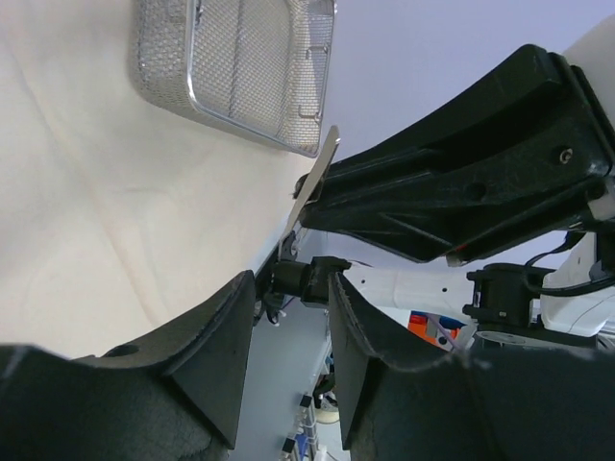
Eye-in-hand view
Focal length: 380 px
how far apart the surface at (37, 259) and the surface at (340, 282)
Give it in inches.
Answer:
Approx. 9.9 in.
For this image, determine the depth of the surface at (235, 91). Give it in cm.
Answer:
Approx. 48.2 cm.
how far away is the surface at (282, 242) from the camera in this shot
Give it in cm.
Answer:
Approx. 67.9 cm.
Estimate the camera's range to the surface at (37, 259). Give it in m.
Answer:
Approx. 0.271 m.
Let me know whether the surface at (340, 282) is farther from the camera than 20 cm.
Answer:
Nope.
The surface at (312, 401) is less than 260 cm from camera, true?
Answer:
Yep.
